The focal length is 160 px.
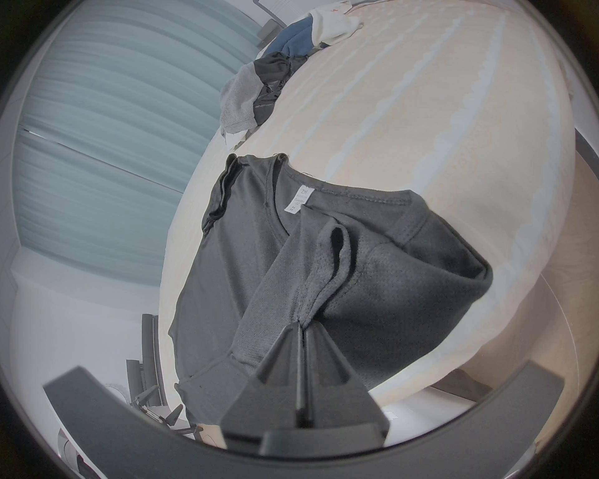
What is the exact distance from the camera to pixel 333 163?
148 mm

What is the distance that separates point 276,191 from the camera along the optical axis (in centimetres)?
19.5

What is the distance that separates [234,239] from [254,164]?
4.70 inches

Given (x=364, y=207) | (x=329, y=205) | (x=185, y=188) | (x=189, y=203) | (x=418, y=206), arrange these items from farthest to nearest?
(x=185, y=188) > (x=189, y=203) > (x=329, y=205) > (x=364, y=207) > (x=418, y=206)

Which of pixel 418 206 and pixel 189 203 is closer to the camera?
pixel 418 206

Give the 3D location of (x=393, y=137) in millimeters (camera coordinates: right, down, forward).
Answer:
(78, -85, 110)

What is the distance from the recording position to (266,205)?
19.7 cm

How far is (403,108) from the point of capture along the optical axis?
0.351 ft

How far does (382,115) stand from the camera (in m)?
0.121

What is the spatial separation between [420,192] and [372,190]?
3.4 centimetres

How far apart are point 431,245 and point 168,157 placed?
175.4 cm

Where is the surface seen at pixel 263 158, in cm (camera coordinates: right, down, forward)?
(-5.8, -12.9, 23.7)

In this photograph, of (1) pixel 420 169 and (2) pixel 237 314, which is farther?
(2) pixel 237 314

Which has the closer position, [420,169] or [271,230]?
[420,169]

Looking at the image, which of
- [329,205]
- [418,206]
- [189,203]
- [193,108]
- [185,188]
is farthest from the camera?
[185,188]

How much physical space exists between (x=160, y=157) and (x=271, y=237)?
5.377 feet

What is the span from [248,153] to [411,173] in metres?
0.320

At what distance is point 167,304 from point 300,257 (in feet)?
2.842

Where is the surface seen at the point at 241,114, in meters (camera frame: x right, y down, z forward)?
(-0.125, -0.270, 0.286)

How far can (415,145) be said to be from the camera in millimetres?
95

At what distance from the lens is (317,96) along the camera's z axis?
0.673 feet

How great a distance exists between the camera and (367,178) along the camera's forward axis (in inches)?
4.69

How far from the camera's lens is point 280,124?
0.842 ft
